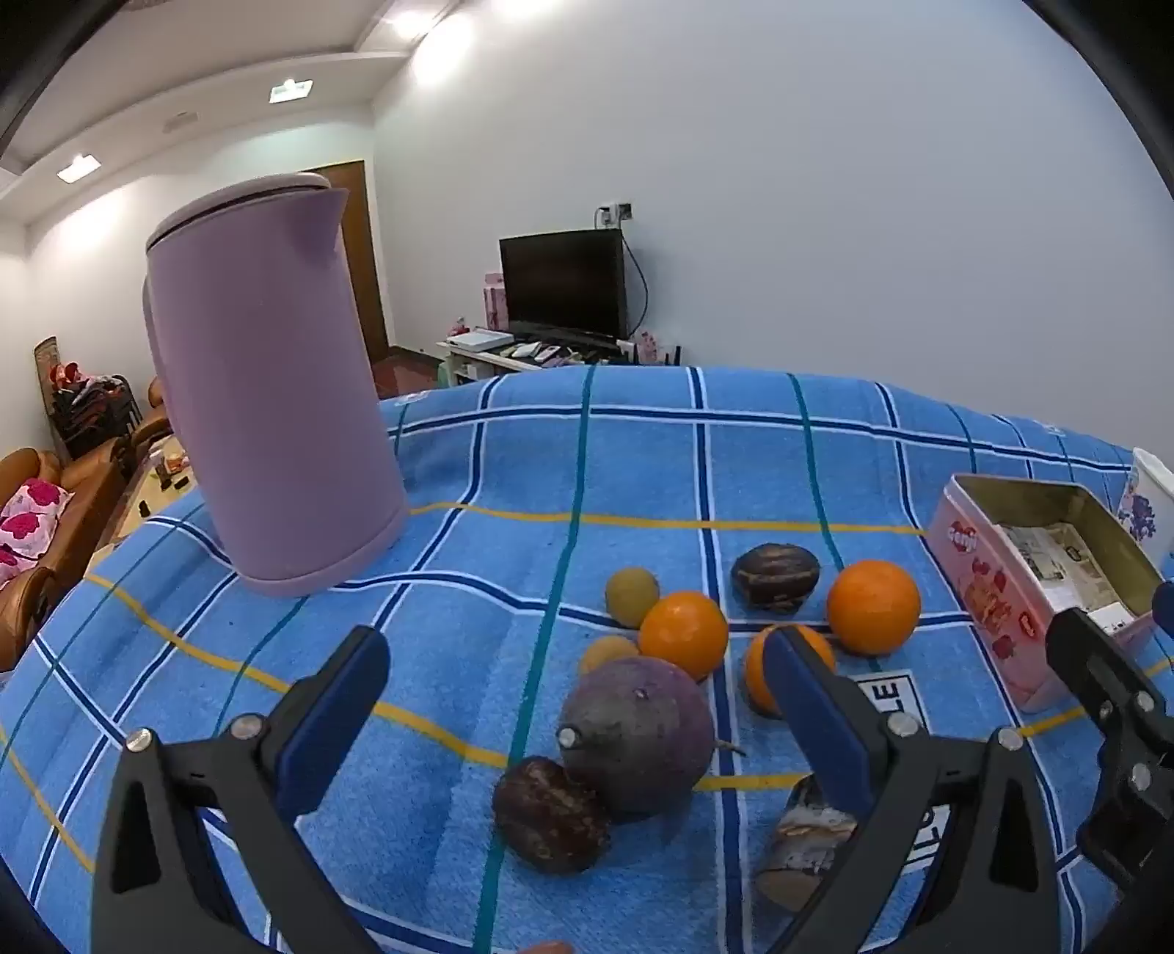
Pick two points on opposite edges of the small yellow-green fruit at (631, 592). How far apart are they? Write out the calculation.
Real size ≈ 2.6 cm
Edge pixels: (614, 618), (647, 570)
Size in pixels = √((647 - 614)² + (618 - 570)²) = 58 px
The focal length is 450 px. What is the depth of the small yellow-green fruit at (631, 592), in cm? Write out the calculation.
Depth = focal length × real size / size in pixels = 450 × 2.6 / 58 = 20.2 cm
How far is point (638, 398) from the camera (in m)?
0.304
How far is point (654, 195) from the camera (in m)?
1.351
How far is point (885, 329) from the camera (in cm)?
97.7
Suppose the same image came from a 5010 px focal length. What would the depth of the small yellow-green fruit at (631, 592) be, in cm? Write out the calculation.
Depth = focal length × real size / size in pixels = 5010 × 2.6 / 58 = 224.6 cm
